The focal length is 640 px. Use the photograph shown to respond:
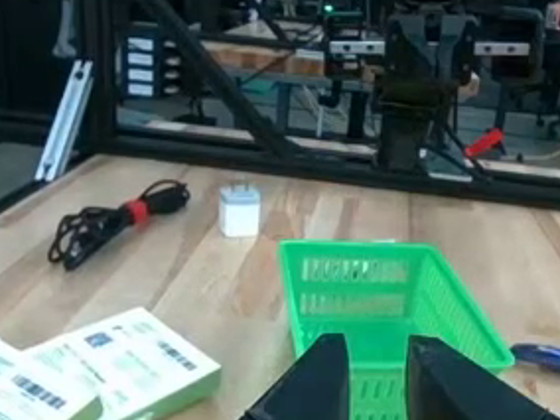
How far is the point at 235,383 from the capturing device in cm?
37.9

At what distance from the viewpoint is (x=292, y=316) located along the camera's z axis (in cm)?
34.5

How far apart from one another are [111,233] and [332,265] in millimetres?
197

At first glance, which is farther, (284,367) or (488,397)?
(284,367)

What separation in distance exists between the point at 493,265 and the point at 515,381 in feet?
0.60

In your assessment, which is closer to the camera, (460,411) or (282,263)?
(460,411)

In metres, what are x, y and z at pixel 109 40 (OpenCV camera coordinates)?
(-0.189, -0.188, 0.748)

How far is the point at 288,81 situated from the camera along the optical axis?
1730mm

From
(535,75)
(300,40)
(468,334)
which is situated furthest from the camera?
(300,40)

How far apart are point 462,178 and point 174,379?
49.0 centimetres

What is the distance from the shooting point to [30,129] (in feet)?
2.64

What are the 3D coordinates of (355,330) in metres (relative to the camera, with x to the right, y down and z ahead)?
(0.054, 0.085, 0.443)

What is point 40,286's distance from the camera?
1.560 feet

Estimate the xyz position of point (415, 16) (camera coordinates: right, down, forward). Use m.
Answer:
(0.118, -0.166, 0.560)

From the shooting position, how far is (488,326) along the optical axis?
34.5 cm

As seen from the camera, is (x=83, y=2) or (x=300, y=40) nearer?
(x=83, y=2)

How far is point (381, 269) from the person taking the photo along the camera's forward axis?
44.7 cm

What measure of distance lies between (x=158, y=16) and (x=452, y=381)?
0.71 metres

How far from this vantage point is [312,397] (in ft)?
0.26

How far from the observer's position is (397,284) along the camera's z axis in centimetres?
45.0

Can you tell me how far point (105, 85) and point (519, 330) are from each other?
53.5 centimetres

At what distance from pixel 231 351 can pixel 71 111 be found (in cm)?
42.3

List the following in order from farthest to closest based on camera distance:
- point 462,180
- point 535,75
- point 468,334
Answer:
point 462,180 > point 535,75 > point 468,334
